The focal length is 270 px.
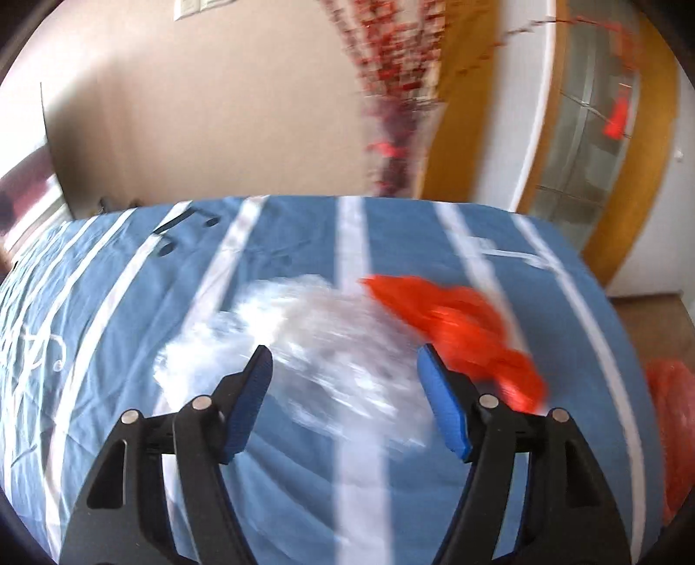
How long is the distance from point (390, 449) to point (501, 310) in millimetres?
159

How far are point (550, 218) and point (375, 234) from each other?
138.0cm

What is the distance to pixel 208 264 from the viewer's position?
250mm

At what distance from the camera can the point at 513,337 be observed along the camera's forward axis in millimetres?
195

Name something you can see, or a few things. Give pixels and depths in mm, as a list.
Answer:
- red bag (460,330): 161 mm
- blue striped cloth (173,304): 211 mm

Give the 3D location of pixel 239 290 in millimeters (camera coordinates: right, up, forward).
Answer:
(-94, -6, 225)

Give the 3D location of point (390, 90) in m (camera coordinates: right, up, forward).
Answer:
(0.059, 0.258, 0.283)

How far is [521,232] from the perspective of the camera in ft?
1.032

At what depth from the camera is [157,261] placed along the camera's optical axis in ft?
0.830

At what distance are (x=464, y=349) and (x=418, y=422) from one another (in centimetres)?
5.5

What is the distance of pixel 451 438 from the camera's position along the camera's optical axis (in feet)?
0.229

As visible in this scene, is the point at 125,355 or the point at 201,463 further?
the point at 125,355

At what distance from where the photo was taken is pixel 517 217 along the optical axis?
13.56 inches

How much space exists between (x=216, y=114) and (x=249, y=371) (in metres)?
0.755

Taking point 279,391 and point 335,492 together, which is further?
point 279,391

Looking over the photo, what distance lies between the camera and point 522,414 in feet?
0.222

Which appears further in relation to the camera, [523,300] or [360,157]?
[360,157]

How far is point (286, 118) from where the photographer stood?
1.941ft
